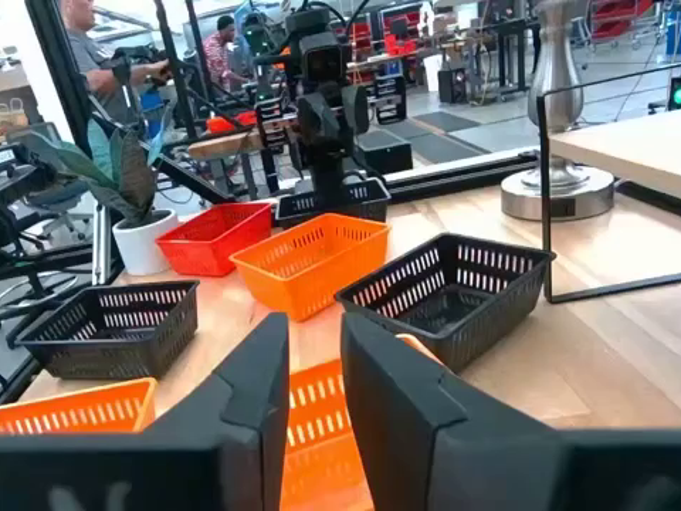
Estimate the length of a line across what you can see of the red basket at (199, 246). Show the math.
True span ≈ 16.1 cm
Opposite edges: (173, 266), (270, 212)
Apparent span = √((270 - 173)² + (266 - 212)²) = 111 px
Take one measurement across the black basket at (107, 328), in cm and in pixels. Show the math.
True span ≈ 18.6 cm
Opposite edges: (20, 339), (195, 327)
Apparent span = √((195 - 20)² + (339 - 327)²) = 175 px
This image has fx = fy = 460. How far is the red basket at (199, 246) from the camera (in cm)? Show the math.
Distance from the camera = focal length × true span / apparent span = 460 × 16.1 / 111 = 66.7 cm
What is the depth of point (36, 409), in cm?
35.2
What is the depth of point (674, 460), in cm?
3.5
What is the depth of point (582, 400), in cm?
30.6
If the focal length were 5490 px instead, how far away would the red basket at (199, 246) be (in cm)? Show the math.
Distance from the camera = focal length × true span / apparent span = 5490 × 16.1 / 111 = 796.3 cm
